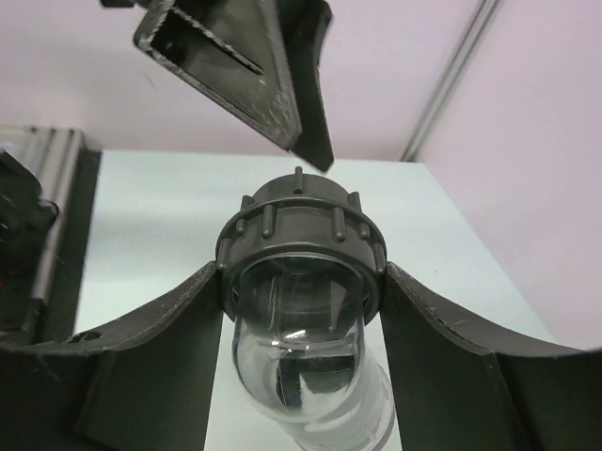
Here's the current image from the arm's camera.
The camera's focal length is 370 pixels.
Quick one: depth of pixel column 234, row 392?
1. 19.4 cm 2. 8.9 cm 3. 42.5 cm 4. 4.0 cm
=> 3.
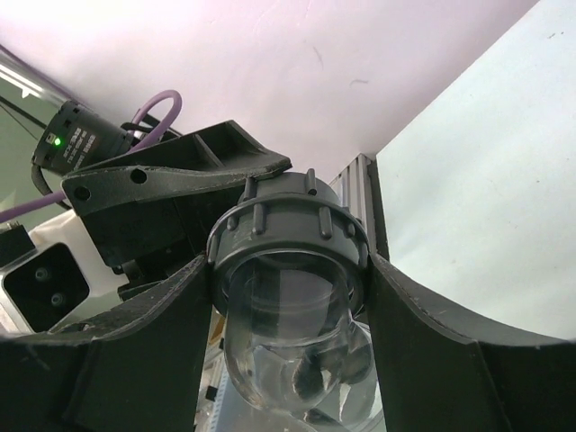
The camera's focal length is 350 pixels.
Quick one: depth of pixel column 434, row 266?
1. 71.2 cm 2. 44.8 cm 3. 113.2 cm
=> 2.
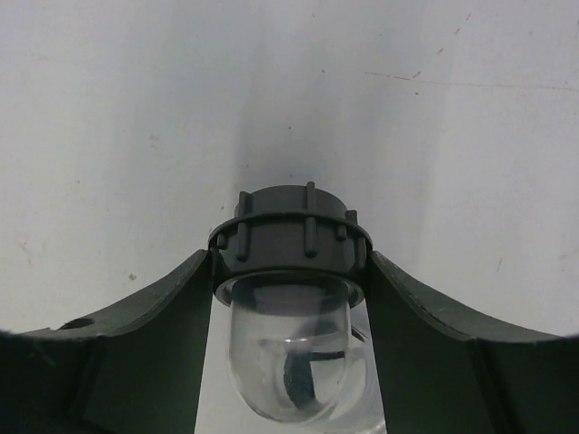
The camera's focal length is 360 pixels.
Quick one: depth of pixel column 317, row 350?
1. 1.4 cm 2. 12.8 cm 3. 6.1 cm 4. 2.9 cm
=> 2.
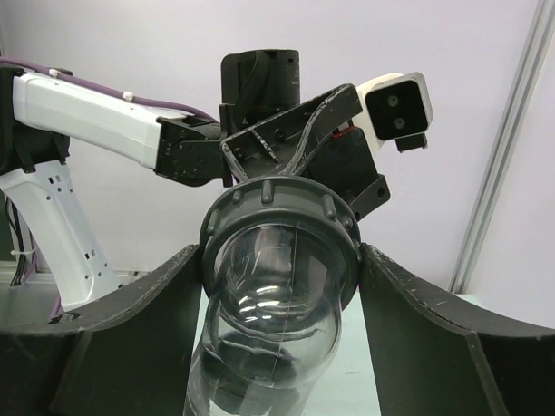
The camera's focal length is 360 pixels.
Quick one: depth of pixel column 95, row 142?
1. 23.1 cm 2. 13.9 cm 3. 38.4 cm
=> 3.
